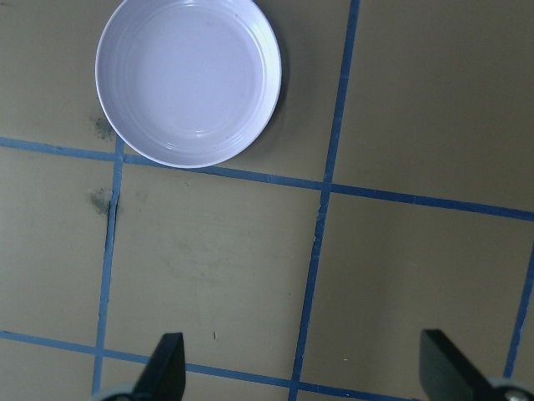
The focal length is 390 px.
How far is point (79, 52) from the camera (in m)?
0.44
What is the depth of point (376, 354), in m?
0.45
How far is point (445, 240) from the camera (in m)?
0.43
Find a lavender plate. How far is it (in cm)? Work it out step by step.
Location: (188, 79)
Opposite edges: (96, 83), (281, 83)
Apparent size = 281 - 96 = 185 px
Physical size ~ 20.0 cm
Depth = focal length * physical size / apparent size = 390 * 20.0 / 185 = 42.2 cm
